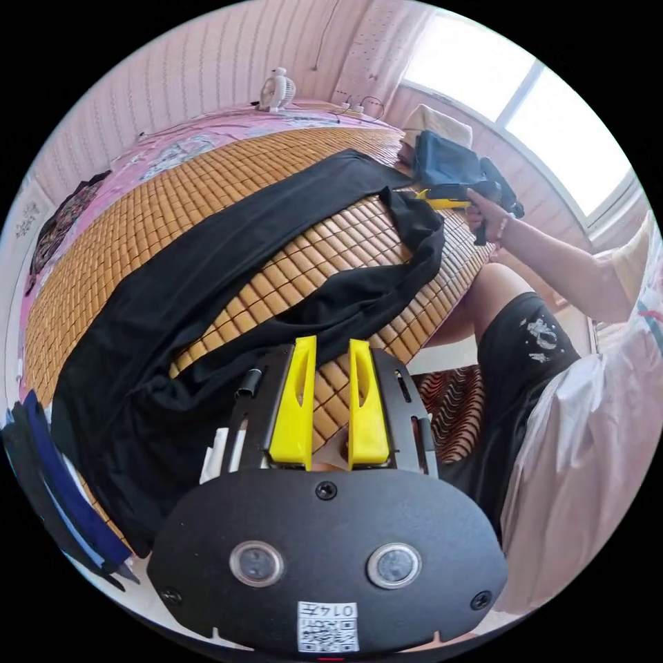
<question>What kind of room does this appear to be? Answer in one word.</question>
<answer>Bedroom</answer>
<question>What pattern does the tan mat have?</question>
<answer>It has a grid of small rectangular tiles with dark lines between them.</answer>
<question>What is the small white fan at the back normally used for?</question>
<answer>It is used to blow air and keep people cool.</answer>
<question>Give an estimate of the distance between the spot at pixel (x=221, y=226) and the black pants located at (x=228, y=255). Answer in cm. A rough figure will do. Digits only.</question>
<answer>10</answer>
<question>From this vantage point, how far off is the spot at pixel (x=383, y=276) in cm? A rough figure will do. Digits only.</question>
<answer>36</answer>
